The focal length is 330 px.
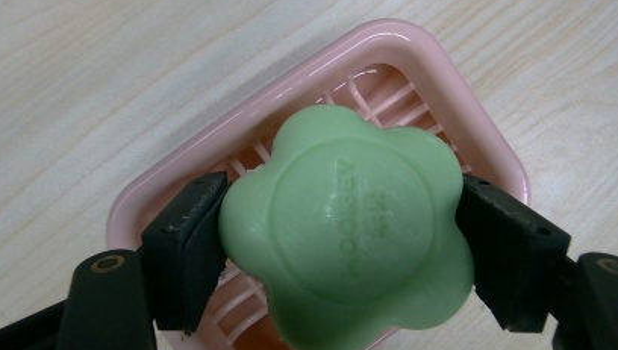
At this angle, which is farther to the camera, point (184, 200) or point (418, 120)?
point (418, 120)

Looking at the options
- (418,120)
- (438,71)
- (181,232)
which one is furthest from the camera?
(418,120)

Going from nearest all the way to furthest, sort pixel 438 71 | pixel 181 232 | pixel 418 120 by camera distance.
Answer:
1. pixel 181 232
2. pixel 438 71
3. pixel 418 120

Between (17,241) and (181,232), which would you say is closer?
(181,232)

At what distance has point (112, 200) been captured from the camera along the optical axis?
12.9 cm

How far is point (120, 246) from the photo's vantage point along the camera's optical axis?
0.329 feet

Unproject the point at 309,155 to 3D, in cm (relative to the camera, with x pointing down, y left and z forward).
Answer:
(-0.5, 0.0, 7.5)

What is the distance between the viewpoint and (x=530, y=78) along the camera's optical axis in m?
0.14

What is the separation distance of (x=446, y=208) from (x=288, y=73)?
2.45 inches

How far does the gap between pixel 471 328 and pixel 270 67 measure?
0.14 m

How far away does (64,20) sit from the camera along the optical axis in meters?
0.13

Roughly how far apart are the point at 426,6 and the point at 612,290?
120 mm

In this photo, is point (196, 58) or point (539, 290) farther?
point (196, 58)

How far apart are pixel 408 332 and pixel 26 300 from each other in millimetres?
153

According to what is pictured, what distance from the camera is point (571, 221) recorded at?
140mm

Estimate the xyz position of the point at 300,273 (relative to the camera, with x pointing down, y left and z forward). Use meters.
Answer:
(0.022, 0.002, 0.072)

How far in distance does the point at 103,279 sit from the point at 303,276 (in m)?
0.04

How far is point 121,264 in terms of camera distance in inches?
2.56

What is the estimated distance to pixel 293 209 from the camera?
7.3 cm

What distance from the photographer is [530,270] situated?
0.07 meters

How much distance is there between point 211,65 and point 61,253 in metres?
0.10

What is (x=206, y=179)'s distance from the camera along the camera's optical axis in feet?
0.34

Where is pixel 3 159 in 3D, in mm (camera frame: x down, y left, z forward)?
(-6, 120, 128)
